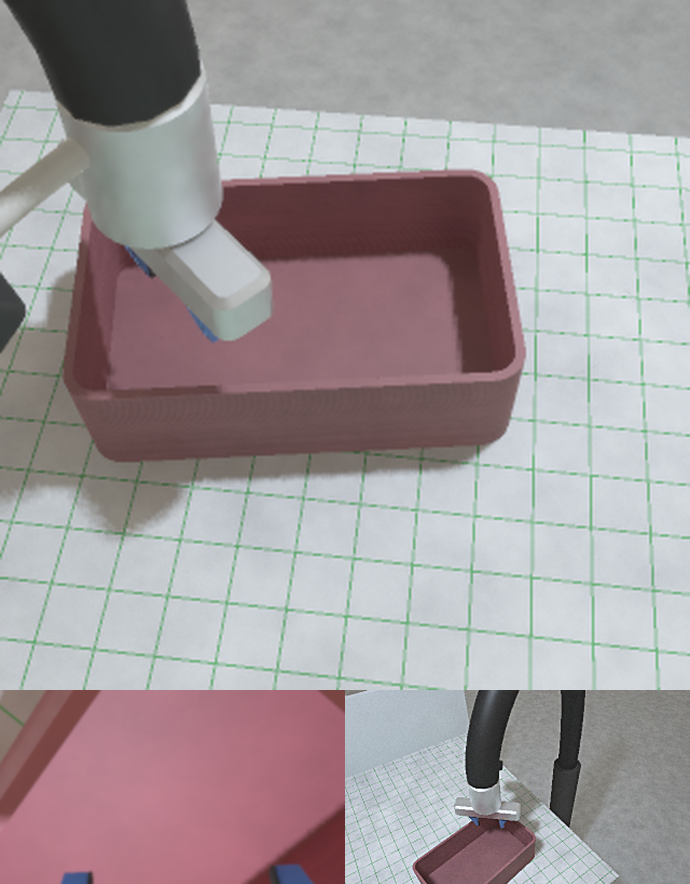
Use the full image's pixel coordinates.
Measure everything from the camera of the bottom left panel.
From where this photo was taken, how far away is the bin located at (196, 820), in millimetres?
~222 millimetres.
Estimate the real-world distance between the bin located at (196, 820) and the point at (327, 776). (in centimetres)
~6.3 centimetres.
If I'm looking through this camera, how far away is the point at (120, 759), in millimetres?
~200 millimetres.
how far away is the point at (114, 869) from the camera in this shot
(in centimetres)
~23.8 centimetres.
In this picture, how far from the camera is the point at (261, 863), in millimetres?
~241 millimetres.
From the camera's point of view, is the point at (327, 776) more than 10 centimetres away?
Yep.
